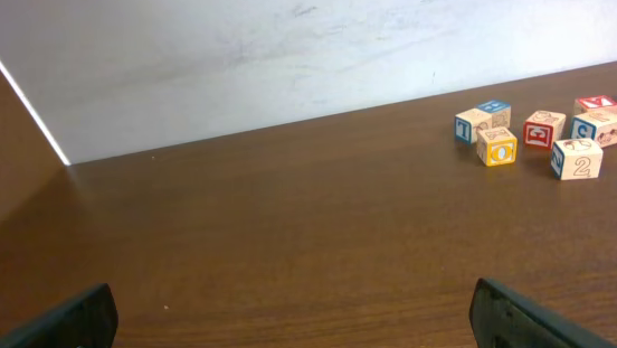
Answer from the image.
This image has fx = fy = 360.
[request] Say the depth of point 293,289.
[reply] 31 cm.
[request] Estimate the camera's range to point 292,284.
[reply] 32 cm.
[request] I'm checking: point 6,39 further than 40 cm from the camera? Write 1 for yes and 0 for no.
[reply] 1
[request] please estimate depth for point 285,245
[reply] 36 cm.
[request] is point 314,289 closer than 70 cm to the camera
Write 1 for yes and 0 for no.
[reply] 1
